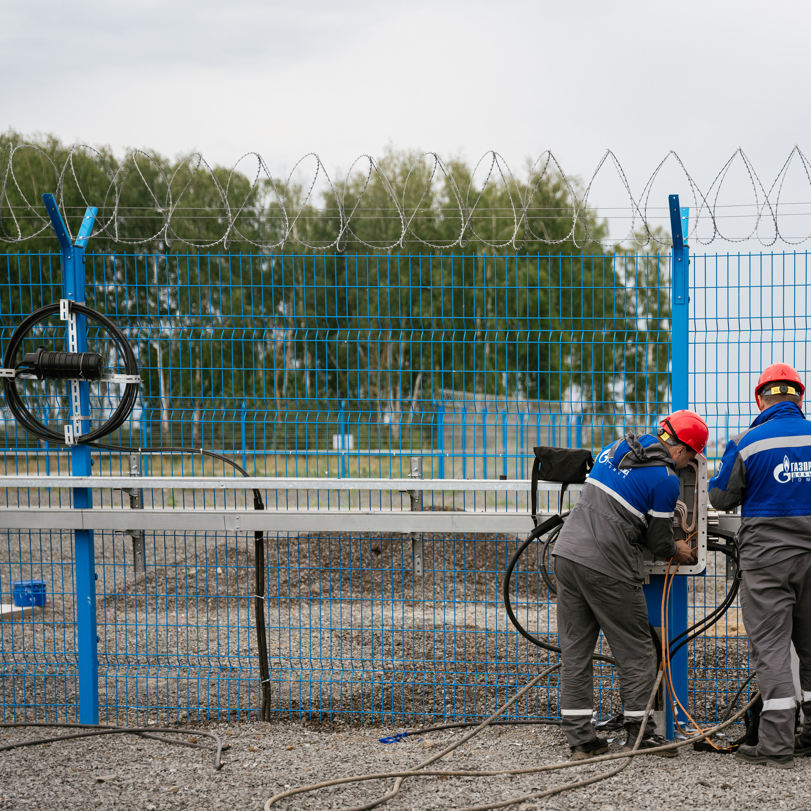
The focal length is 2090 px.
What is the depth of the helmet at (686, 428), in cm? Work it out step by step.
Opposite edges: (661, 420), (706, 442)
Actual size ≈ 22.8 cm
Size in the image = √((706 − 661)² + (442 − 420)²) = 50 px
Distance = focal length × actual size / size in the image = 2090 × 22.8 / 50 = 953.0 cm
